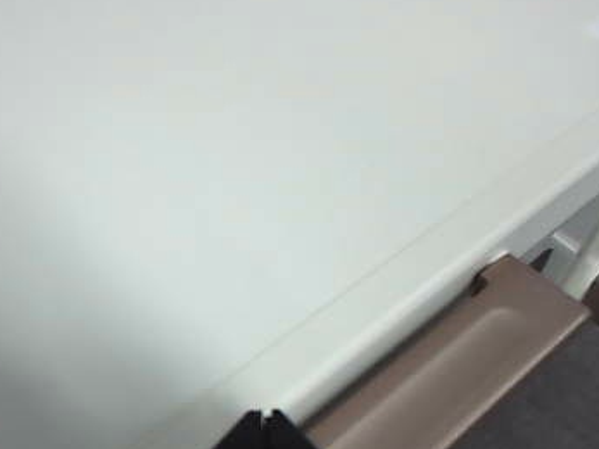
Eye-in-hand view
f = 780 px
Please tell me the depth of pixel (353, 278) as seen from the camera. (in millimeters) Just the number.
183
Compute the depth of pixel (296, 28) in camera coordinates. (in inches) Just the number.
9.6
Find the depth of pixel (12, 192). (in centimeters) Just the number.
19.2
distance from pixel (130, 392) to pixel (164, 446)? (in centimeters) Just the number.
1.4
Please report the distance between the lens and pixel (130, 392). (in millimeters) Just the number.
159
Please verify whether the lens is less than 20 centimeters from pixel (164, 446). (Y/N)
Y
